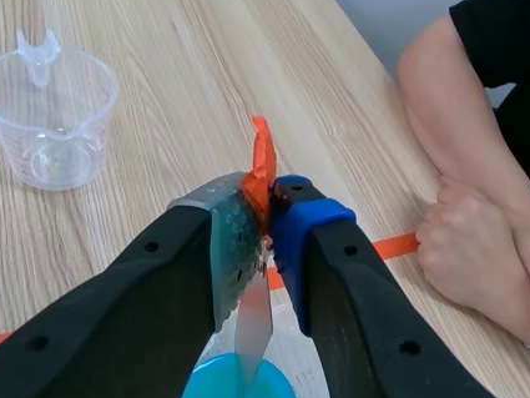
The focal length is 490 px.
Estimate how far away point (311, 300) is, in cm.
10.3
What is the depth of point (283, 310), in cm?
38.7
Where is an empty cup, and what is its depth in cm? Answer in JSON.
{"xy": [46, 117], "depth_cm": 42.3}
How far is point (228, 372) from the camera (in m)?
0.326
